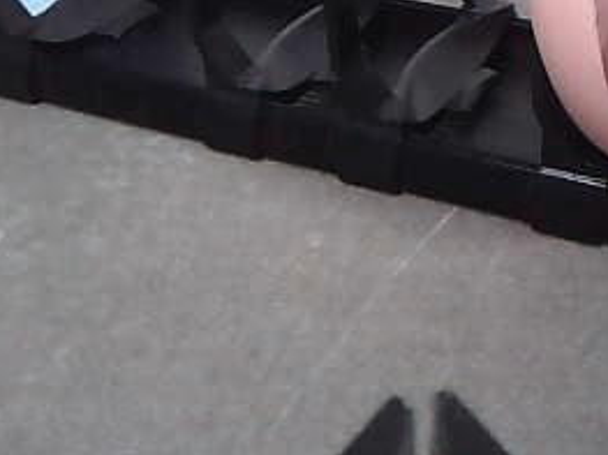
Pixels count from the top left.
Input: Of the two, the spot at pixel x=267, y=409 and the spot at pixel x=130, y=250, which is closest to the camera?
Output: spot at pixel x=267, y=409
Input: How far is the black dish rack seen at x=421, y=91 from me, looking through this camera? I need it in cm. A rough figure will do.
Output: 38
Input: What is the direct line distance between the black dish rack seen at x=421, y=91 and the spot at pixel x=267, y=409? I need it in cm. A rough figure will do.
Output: 15
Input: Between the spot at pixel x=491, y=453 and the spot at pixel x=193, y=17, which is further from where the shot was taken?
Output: spot at pixel x=193, y=17
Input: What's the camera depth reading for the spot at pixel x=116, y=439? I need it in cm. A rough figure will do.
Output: 29
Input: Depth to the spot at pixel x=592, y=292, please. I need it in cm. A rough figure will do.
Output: 32
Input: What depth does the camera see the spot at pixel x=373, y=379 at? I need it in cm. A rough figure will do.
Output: 30
